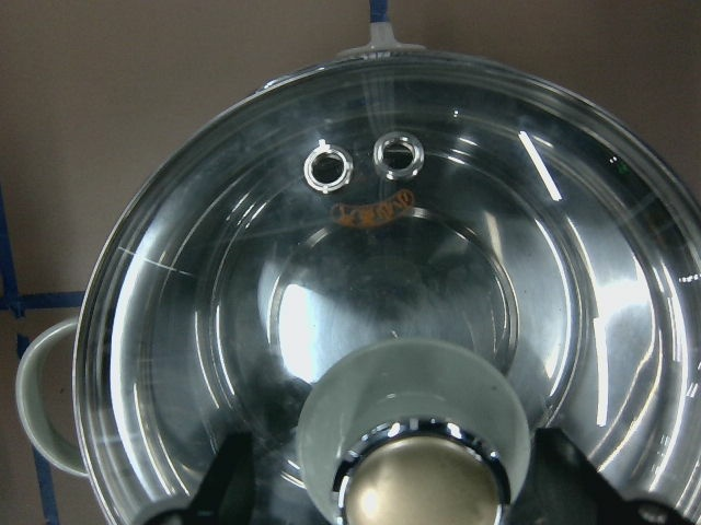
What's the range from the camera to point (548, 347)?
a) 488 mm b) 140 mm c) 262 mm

c

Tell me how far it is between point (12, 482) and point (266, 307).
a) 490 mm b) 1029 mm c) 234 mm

c

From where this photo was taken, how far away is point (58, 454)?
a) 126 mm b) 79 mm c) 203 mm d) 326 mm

c

